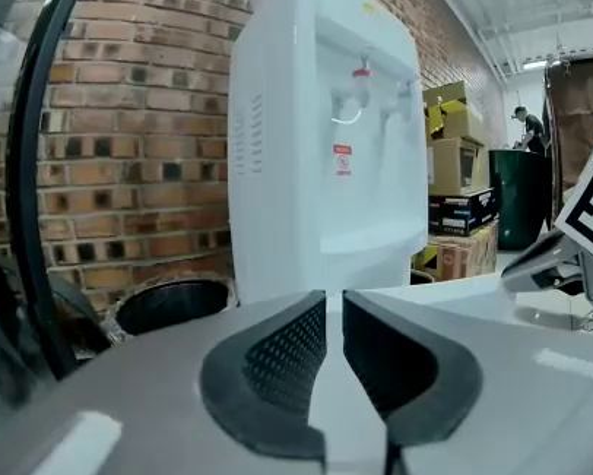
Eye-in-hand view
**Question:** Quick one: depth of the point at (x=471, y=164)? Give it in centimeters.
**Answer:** 70.8 cm from the camera.

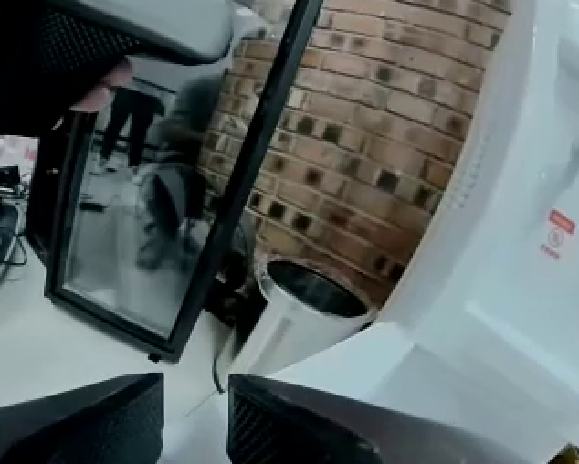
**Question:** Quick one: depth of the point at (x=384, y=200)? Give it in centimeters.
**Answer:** 67.1 cm from the camera.

